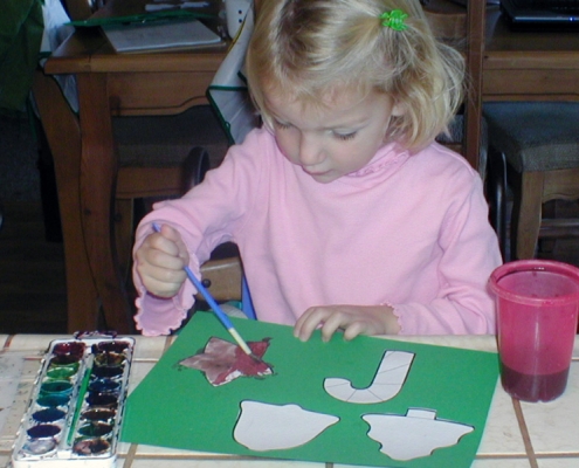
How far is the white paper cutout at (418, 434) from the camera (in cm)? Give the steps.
Opposite edges: (371, 439), (472, 426)
Actual span ≈ 8.5 cm
Apparent span = √((472 − 371)² + (439 − 426)²) = 102 px
Focal length ≈ 1670 px
Distance = focal length × actual span ÷ apparent span = 1670 × 8.5 ÷ 102 = 139.2 cm
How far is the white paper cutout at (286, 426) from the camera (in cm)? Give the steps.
Opposite edges: (239, 413), (338, 421)
Actual span ≈ 8.3 cm
Apparent span = √((338 − 239)² + (421 − 413)²) = 99 px
Distance = focal length × actual span ÷ apparent span = 1670 × 8.3 ÷ 99 = 140.0 cm
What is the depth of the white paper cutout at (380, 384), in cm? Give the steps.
Opposite edges: (327, 393), (414, 353)
Actual span ≈ 8.4 cm
Apparent span = √((414 − 327)² + (393 − 353)²) = 96 px
Distance = focal length × actual span ÷ apparent span = 1670 × 8.4 ÷ 96 = 146.1 cm
